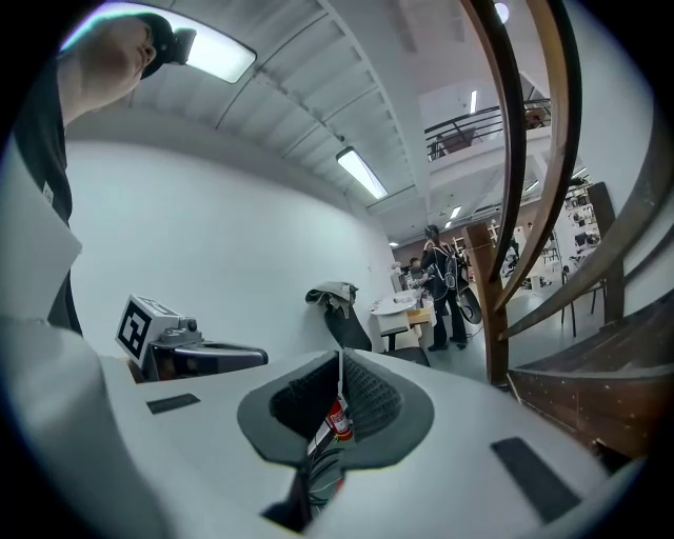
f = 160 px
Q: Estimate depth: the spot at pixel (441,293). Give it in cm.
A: 178.2
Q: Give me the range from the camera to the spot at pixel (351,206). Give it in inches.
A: 104.1
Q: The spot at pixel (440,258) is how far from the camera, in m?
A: 1.732
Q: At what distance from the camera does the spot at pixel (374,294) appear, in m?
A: 2.453
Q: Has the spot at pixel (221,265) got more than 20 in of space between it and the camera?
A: yep
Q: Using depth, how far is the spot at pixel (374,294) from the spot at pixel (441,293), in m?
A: 0.998
